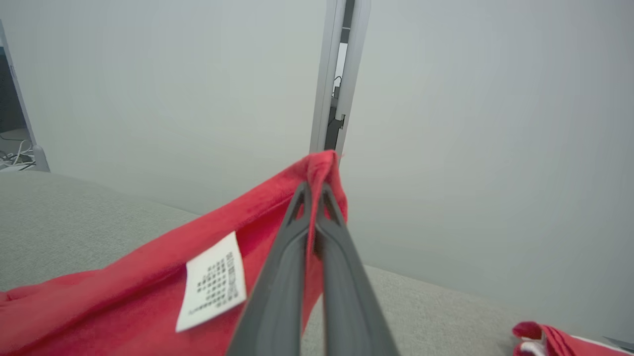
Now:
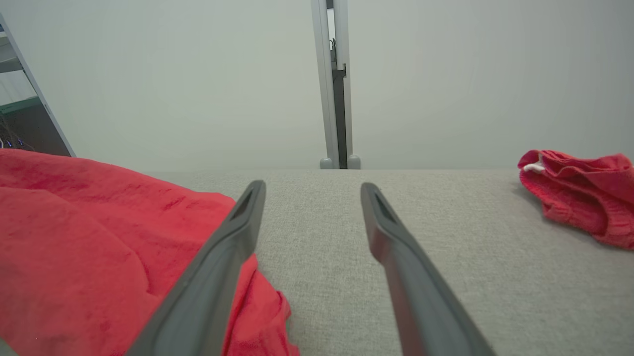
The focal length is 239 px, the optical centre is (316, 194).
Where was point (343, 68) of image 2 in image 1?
[341, 119]
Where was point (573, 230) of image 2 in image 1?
out of view
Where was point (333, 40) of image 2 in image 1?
[338, 79]
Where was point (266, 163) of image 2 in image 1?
[235, 189]
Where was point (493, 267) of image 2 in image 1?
out of view
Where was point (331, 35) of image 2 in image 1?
[337, 72]
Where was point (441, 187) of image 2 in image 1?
[413, 329]
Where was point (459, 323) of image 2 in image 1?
on the gripper
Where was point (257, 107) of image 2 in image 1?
[239, 129]
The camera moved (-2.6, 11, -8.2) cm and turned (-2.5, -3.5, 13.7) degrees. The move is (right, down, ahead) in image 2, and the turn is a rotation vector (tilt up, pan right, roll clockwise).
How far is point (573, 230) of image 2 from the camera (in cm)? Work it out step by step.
Same point in image 1: out of view, so can't triangulate
Depth by eye ≈ 22.3 cm
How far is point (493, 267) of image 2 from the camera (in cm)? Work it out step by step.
Same point in image 1: out of view, so can't triangulate
Depth by eye ≈ 19.8 cm
